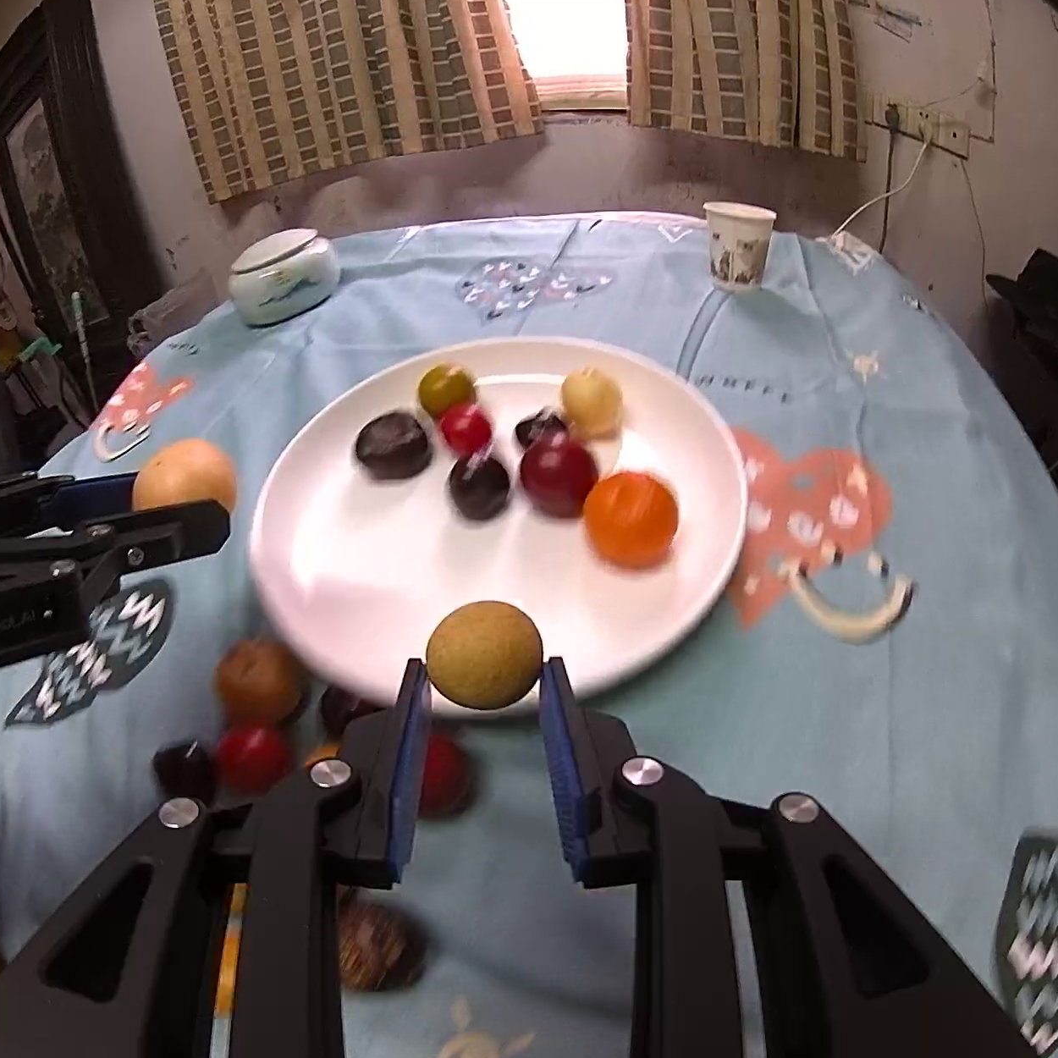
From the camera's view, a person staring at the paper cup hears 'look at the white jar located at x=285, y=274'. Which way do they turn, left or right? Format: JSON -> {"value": "left"}
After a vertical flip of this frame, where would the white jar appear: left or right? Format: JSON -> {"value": "left"}
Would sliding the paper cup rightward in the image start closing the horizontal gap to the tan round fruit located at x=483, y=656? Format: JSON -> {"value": "no"}
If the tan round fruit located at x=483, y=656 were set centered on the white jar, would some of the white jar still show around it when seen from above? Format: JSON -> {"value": "yes"}
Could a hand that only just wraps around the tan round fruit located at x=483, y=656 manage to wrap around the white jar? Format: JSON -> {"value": "no"}
